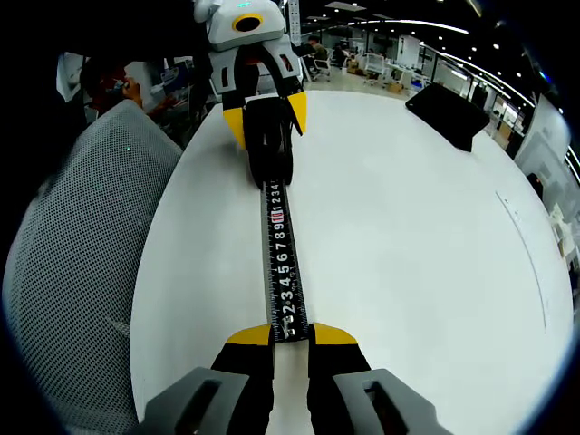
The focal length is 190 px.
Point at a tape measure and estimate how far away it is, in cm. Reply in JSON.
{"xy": [288, 319], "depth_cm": 11.7}
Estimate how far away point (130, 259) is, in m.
0.172
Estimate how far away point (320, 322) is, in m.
0.129
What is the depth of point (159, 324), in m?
0.124
